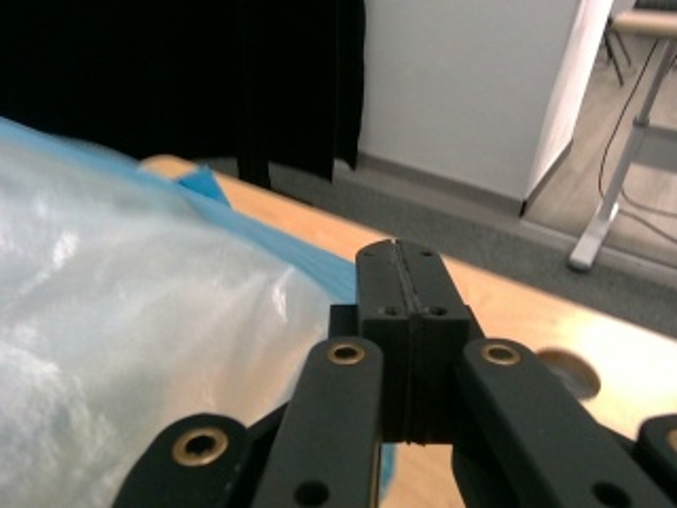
<question>Is the spot at (614,396) at less than 0.5m from the camera? Write 1 for yes and 0 for no.</question>
<answer>1</answer>
<question>depth of the spot at (661,288)
Give it in metres. A rough figure will do.</question>
<answer>1.4m</answer>
<question>Less than 3m from the camera: is that where the spot at (549,229) is? Write 1 for yes and 0 for no.</question>
<answer>1</answer>
<question>Compare the depth of the spot at (455,32) and the spot at (565,407); which is closer to the camera?</question>
<answer>The spot at (565,407)</answer>
<question>does the spot at (669,252) sit further than 0.85m away from the lens
Write 1 for yes and 0 for no.</question>
<answer>1</answer>
<question>The spot at (661,288) to the spot at (565,407), how far in metres? A rough figure will do.</question>
<answer>1.7m</answer>
